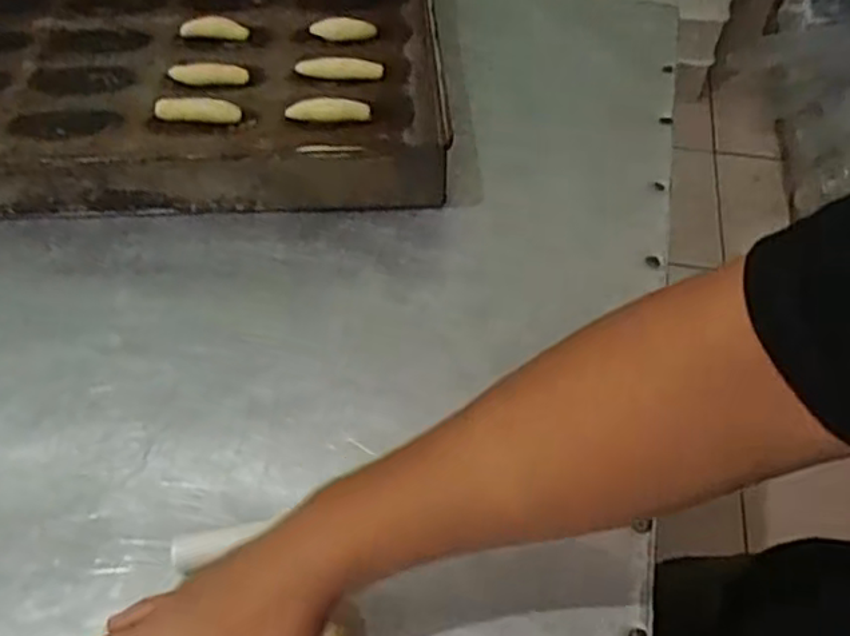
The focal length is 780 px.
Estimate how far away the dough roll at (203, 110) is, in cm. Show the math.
Edge pixels: (154, 107), (242, 112)
Real size: about 7.3 cm
Size in pixels = sqrt((242 - 154)^2 + (112 - 107)^2) = 88 px
Depth = focal length * real size / size in pixels = 780 * 7.3 / 88 = 64.7 cm
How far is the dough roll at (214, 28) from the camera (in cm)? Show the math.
Edge pixels: (179, 27), (250, 30)
Real size: about 6.5 cm
Size in pixels = sqrt((250 - 179)^2 + (30 - 27)^2) = 71 px
Depth = focal length * real size / size in pixels = 780 * 6.5 / 71 = 71.4 cm
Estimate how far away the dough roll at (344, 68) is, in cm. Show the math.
Edge pixels: (293, 68), (384, 68)
Real size: about 8.0 cm
Size in pixels = 384 - 293 = 91 px
Depth = focal length * real size / size in pixels = 780 * 8.0 / 91 = 68.6 cm
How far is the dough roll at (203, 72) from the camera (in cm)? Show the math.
Edge pixels: (166, 74), (249, 74)
Real size: about 7.2 cm
Size in pixels = 249 - 166 = 83 px
Depth = focal length * real size / size in pixels = 780 * 7.2 / 83 = 67.7 cm
